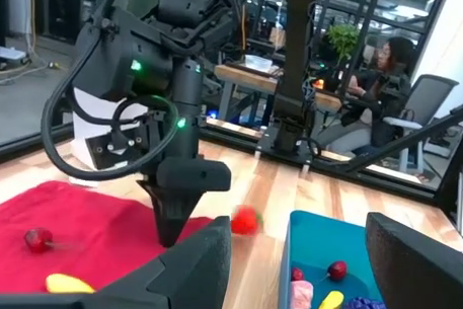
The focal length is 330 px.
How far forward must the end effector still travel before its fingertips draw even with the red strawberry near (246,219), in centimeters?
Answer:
29.9 cm
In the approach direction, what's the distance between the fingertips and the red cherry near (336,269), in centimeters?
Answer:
23.4 cm
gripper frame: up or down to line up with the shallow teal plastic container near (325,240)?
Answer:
down
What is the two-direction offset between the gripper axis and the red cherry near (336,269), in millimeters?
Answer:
73 mm right; 191 mm down
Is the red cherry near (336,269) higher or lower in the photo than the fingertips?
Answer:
lower
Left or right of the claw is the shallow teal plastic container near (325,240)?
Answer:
right
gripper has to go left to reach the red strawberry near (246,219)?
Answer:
yes
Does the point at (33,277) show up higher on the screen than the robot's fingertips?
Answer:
no
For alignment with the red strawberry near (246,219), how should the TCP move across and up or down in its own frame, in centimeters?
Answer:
3.8 cm left; 15.7 cm down
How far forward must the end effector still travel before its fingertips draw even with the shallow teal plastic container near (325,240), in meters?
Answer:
0.257 m
